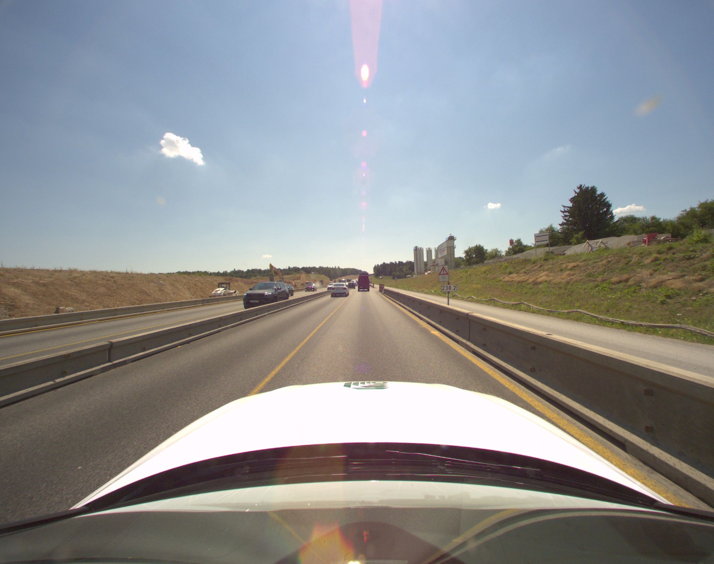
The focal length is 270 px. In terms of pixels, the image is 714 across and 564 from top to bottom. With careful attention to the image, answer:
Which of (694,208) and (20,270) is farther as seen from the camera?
(694,208)

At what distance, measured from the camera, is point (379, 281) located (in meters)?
43.2

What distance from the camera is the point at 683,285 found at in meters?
11.5

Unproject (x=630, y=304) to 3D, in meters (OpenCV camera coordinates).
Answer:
(12.00, 1.09, 11.94)

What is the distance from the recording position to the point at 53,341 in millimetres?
7616

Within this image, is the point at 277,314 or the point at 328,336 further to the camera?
the point at 277,314

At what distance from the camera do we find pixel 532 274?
2359 centimetres

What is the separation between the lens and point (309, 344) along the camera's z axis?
6.70 metres

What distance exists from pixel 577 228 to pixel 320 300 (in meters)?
84.9

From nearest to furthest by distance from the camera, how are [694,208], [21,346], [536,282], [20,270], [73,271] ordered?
[21,346], [536,282], [20,270], [73,271], [694,208]

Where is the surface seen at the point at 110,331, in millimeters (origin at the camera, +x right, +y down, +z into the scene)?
(-8565, 1708, 9113)

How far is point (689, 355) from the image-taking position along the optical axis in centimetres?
528

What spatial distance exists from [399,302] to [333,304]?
465 cm

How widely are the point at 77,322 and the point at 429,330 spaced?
13910mm

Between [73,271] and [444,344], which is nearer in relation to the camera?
[444,344]

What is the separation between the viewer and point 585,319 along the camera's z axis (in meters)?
10.2

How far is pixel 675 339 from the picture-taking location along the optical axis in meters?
6.93

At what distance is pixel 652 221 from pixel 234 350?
96.1 meters

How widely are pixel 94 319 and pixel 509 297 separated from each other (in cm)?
2519

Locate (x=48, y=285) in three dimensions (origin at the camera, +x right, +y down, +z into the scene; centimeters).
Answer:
(-3975, 60, 3388)

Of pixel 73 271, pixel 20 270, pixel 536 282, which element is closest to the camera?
pixel 536 282

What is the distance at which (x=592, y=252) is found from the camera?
2032cm

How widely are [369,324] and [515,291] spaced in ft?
56.8
